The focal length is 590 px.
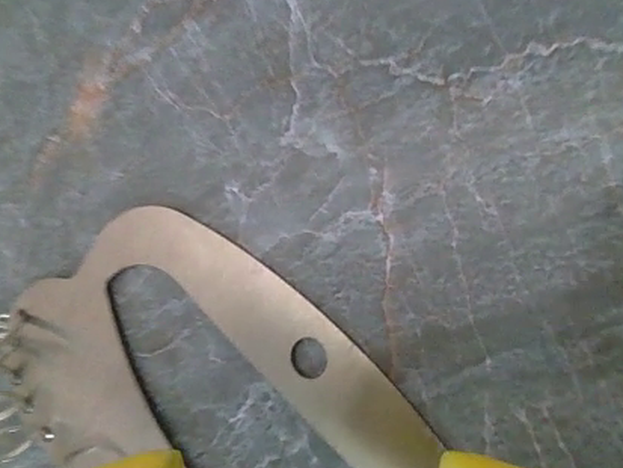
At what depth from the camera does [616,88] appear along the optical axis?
9.0 cm

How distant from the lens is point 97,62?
0.146 m

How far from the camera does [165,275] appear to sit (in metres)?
0.136

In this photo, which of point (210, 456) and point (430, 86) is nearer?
point (430, 86)

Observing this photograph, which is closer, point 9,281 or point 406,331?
point 406,331

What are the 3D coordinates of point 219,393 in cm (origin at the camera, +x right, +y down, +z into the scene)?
(-2.0, 3.5, 12.9)

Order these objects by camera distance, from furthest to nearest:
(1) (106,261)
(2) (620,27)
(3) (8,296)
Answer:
(3) (8,296)
(1) (106,261)
(2) (620,27)

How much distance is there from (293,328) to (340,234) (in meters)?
0.022

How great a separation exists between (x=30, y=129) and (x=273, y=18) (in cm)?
8.0

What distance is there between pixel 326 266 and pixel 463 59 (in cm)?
4.5

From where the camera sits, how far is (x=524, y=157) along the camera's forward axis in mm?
96

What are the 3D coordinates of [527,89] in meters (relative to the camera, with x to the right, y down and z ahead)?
(0.035, -0.023, 0.096)

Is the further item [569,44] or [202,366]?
[202,366]

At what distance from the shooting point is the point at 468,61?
3.97 inches

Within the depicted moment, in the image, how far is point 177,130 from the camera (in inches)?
5.25

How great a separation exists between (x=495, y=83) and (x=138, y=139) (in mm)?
83

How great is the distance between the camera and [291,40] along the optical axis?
0.387 ft

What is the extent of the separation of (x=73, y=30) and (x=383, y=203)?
9.6 cm

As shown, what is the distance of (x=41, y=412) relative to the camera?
6.30 inches

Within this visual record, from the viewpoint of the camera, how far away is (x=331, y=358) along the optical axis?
11.5cm

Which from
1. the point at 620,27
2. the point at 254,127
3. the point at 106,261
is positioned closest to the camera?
the point at 620,27

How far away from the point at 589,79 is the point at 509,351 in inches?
1.77

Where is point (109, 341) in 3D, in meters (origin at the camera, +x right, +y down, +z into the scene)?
(-0.050, 0.027, 0.146)
